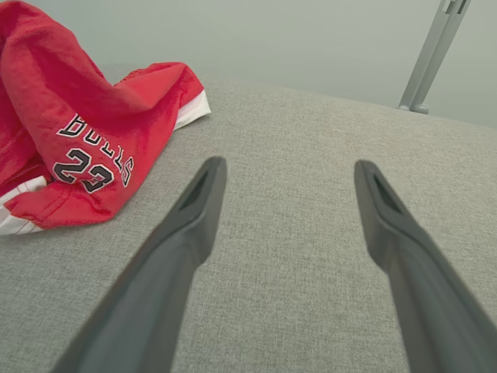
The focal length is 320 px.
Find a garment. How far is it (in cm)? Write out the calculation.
Pixel: (24, 147)
Opposite edges: (6, 233), (79, 45)
Apparent size = √((79 − 6)² + (233 − 45)²) = 202 px
True size ≈ 12.7 cm
Distance from the camera = focal length × true size ÷ apparent size = 320 × 12.7 ÷ 202 = 20.1 cm
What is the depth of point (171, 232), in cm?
7.6
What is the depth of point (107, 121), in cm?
24.6
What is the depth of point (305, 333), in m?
0.188
